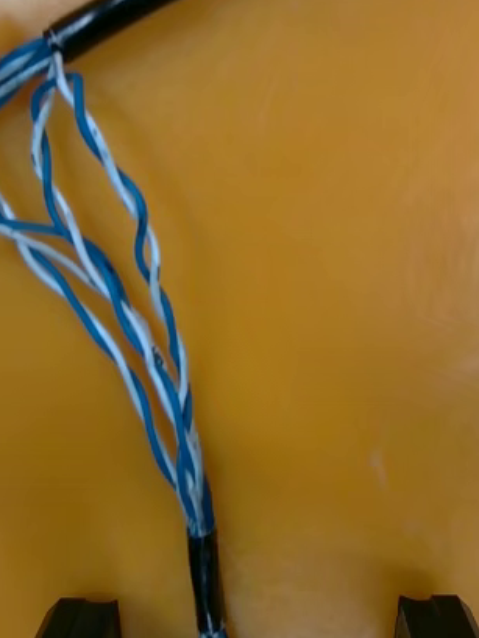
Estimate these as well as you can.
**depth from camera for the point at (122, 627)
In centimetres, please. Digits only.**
10.3

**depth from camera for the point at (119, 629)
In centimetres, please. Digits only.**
10.1

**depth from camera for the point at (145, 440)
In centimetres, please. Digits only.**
9.5

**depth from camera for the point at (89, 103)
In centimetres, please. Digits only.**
8.5

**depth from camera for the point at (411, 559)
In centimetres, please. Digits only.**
10.0

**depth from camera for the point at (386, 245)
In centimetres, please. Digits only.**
8.9

